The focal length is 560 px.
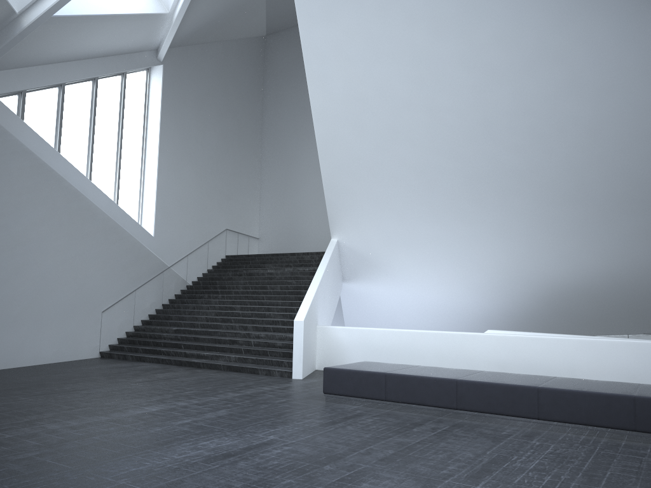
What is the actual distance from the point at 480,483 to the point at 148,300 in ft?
48.4

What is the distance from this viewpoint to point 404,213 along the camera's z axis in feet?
50.6

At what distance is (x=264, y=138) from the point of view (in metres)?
27.2

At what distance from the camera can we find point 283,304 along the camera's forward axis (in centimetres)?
1664

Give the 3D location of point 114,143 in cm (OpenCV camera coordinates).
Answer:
(-655, -313, 1752)

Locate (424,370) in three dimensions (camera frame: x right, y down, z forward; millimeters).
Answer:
(1653, 2097, 9369)

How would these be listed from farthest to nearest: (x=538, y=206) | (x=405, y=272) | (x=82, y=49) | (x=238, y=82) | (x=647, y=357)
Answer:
(x=238, y=82) > (x=405, y=272) > (x=82, y=49) > (x=538, y=206) > (x=647, y=357)

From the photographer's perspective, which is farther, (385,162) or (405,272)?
(405,272)

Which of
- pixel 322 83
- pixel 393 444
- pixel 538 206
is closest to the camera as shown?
pixel 393 444

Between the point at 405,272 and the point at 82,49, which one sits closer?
the point at 82,49

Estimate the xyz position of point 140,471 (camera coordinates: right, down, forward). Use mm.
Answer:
(-1759, 2157, 5350)

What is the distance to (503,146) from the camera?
475 inches

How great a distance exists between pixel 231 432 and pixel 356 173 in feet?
31.1

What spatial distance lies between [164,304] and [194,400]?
33.1ft

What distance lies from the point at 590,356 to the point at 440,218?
5.32 meters

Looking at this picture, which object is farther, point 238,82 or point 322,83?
point 238,82

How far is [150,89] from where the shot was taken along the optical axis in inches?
752

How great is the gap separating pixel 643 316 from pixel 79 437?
492 inches

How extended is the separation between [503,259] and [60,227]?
11445 millimetres

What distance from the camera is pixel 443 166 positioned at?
1340cm

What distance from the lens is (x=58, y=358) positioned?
1436 cm

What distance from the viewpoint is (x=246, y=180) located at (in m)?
25.4

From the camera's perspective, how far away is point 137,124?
1864cm
